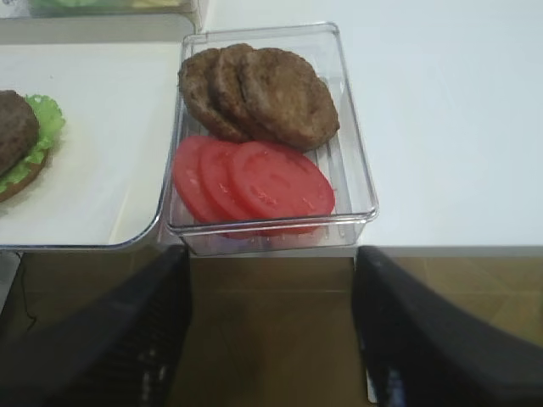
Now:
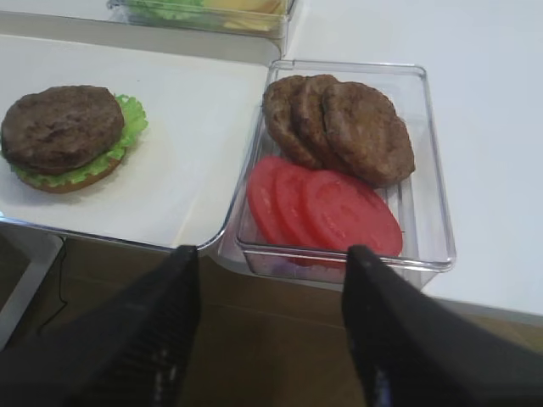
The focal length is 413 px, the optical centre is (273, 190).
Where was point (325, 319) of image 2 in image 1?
[298, 283]
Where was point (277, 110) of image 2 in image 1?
[193, 88]
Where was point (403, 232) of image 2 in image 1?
[335, 190]
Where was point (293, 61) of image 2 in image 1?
[207, 34]
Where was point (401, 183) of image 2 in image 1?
[329, 142]
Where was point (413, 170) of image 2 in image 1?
[338, 127]
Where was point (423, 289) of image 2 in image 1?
[360, 240]
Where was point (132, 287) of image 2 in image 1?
on the gripper
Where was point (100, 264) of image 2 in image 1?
[64, 271]
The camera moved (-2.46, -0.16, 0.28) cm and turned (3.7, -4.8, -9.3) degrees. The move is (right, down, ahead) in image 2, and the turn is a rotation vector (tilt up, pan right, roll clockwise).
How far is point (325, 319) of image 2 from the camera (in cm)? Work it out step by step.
Same point in image 1: (298, 283)
Lens distortion: small
With the camera's turn undone = (298, 283) rotated by (-3.7, 4.8, 9.3) degrees = (316, 318)
Disparity in x = 316 - 325 = -9 px, too small to triangulate
Depth ≈ 113.0 cm
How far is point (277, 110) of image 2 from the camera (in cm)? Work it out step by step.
Same point in image 1: (193, 88)
Lens distortion: small
With the camera's turn undone = (193, 88) rotated by (-3.7, 4.8, 9.3) degrees = (244, 108)
Disparity in x = 244 - 277 = -33 px
Pixels from centre = 244 - 273 = -29 px
Depth = (focal length × move right - pixels from centre × move ahead) / disparity = (413 × (-2.46) - (-29) × 0.28) / (-33) = (-1015.98 - (-8.12)) / (-33) = -1007.86 / (-33) = 30.5 cm
